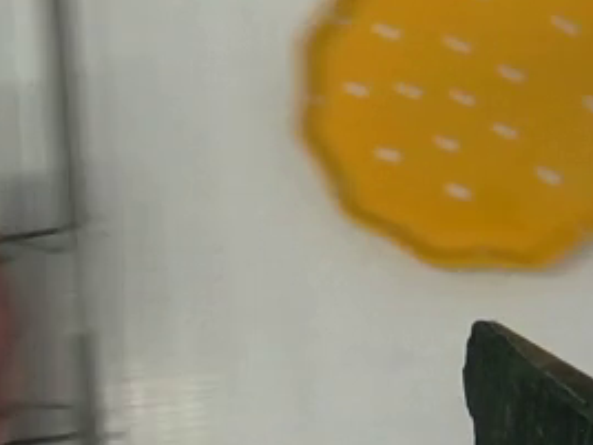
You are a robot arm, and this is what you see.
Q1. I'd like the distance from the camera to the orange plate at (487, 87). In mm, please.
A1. Roughly 487 millimeters from the viewpoint.

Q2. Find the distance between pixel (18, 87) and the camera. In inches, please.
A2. Somewhere near 20.3 inches.

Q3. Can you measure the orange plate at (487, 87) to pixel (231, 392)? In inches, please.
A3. About 8.6 inches, straight-line.

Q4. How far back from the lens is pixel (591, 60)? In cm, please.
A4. It's roughly 48.4 centimeters from the lens.

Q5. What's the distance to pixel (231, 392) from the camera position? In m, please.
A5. It's 0.466 meters away.

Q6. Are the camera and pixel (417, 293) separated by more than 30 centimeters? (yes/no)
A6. yes

